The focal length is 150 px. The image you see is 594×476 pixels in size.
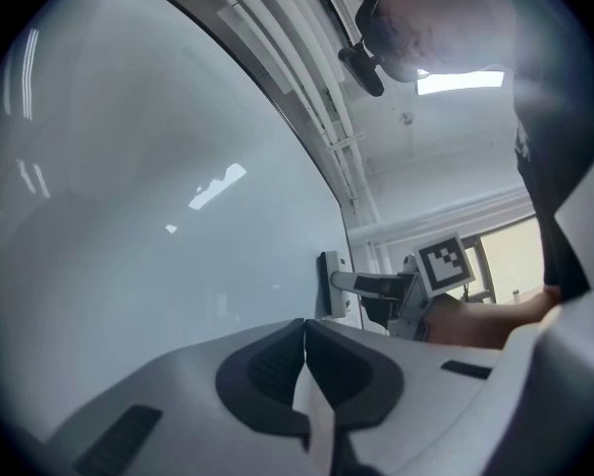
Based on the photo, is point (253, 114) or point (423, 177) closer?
point (253, 114)

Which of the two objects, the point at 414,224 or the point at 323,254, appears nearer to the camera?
the point at 323,254

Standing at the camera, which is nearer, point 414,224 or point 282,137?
point 282,137

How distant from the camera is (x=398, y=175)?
223.1 centimetres

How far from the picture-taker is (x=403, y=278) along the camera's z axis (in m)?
0.17

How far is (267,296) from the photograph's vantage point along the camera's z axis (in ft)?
0.44

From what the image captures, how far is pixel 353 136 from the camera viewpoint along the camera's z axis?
4.684 feet

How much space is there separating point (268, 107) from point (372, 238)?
6.297 ft

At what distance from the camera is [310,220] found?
288 millimetres

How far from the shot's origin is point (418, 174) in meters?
2.09

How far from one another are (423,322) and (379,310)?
89mm

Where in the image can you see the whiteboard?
(131, 238)

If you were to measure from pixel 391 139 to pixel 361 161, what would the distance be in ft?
3.16

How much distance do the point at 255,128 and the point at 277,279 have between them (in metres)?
0.21

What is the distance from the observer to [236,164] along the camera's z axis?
14.6cm

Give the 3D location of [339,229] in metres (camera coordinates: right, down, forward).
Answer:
(0.154, -0.030, 0.540)

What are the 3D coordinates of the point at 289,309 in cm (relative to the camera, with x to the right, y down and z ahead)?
(-0.8, 7.6, 15.4)

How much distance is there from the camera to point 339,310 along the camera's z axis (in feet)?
0.75

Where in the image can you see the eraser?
(329, 285)
